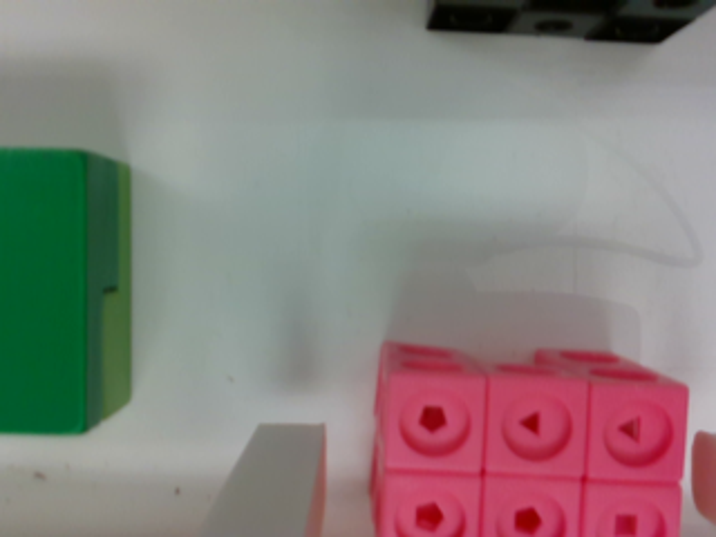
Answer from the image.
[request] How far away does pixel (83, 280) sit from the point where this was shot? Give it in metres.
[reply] 0.136 m or so.
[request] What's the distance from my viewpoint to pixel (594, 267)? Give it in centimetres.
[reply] 16.6 cm or so.
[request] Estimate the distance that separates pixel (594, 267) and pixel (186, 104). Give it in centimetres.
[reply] My estimate is 10.5 cm.
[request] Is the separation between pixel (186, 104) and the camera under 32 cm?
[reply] Yes.
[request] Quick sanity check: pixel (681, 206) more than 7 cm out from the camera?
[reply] Yes.
